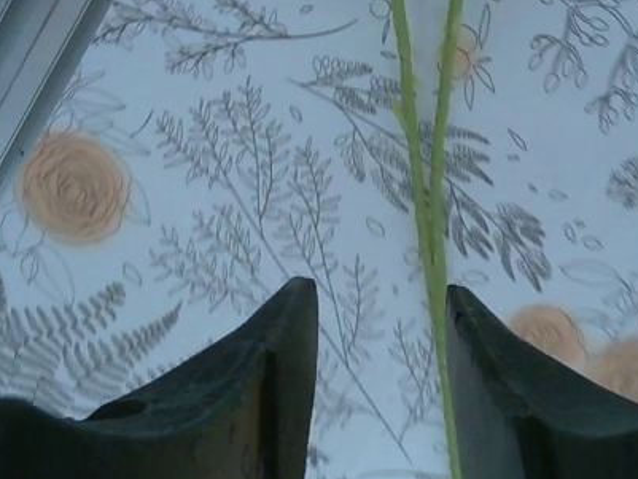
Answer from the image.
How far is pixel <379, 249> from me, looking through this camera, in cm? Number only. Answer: 22.0
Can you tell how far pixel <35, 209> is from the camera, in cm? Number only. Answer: 23.1
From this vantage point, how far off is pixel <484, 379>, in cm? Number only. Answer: 8.7
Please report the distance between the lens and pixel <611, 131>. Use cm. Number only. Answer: 19.9
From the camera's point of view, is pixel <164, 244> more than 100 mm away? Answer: Yes.
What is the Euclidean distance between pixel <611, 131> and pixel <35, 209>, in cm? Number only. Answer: 20.3
